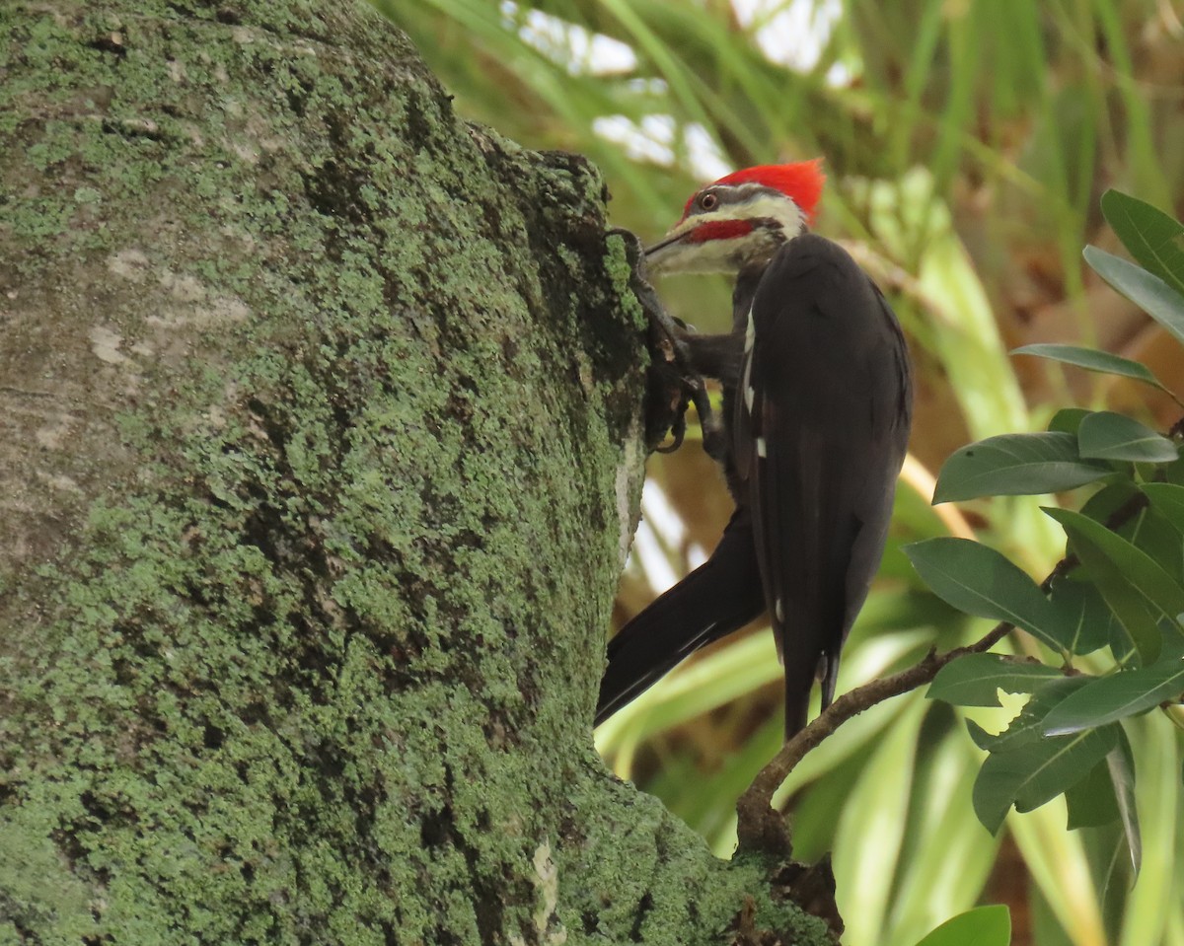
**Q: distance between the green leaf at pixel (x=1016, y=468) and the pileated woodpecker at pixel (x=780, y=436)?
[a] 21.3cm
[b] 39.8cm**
b

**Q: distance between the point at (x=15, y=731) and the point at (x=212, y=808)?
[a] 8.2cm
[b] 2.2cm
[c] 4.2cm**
a

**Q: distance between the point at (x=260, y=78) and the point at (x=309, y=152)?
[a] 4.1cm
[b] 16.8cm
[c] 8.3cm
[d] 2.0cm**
a

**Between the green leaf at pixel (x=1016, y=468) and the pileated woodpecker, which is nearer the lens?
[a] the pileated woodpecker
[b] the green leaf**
b

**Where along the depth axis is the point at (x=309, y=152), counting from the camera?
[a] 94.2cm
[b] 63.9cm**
a

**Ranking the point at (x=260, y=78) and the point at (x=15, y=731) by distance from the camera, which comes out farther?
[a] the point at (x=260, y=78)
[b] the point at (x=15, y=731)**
a

